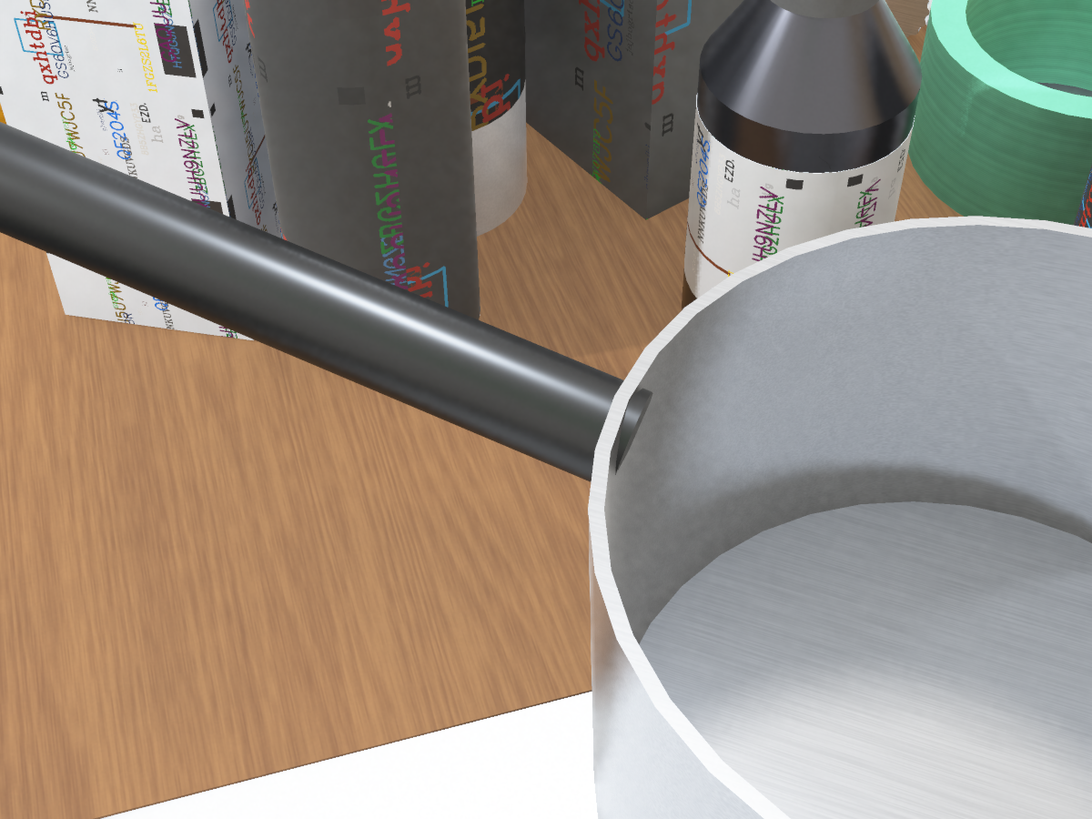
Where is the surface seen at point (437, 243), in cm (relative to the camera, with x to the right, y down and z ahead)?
(-2.8, -4.3, 42.1)

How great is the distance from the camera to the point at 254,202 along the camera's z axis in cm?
44.8

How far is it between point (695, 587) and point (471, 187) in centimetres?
12.1

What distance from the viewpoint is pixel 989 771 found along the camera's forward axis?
0.363 metres

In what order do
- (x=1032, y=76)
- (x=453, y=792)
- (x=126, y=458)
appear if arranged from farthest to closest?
1. (x=1032, y=76)
2. (x=126, y=458)
3. (x=453, y=792)

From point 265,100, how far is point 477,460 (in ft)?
0.359

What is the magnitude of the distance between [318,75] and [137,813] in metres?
0.173

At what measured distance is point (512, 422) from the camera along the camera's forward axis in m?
0.319

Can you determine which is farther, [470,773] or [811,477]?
[811,477]

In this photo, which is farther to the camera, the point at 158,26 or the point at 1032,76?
the point at 1032,76

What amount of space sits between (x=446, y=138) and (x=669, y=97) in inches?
3.76

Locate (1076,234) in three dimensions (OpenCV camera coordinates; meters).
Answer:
(0.115, -0.038, 0.350)

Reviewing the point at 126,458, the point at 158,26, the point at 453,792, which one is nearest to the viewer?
the point at 453,792

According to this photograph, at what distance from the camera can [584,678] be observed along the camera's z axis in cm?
38.5

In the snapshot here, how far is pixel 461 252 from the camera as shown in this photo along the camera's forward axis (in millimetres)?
432

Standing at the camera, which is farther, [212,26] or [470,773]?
[212,26]

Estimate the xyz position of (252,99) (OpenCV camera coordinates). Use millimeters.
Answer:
(-79, -84, 435)

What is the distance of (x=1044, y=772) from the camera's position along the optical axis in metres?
0.363

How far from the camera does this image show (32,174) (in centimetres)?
33.1

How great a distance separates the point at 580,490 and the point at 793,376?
77 millimetres

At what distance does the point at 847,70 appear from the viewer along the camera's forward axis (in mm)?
390

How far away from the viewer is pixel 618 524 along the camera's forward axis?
1.091 feet
